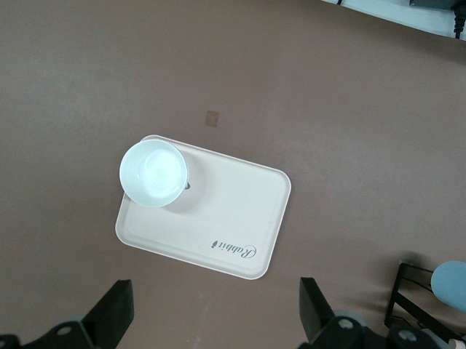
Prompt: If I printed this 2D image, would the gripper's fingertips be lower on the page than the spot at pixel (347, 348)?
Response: no

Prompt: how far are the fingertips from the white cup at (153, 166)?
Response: 0.404 metres

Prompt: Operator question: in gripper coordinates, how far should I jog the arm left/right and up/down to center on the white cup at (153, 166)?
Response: left: 0.145 metres, up: 0.050 metres

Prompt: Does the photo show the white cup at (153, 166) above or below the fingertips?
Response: above

